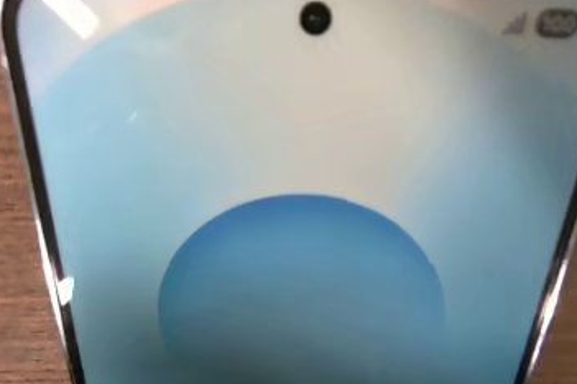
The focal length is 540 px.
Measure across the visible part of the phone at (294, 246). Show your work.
Actual size ≈ 7.1 cm
Edges: (41, 246), (569, 246)
Size in the image = 569 - 41 = 528 px
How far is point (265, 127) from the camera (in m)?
0.063
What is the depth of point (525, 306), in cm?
7.4
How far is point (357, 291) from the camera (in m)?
0.072
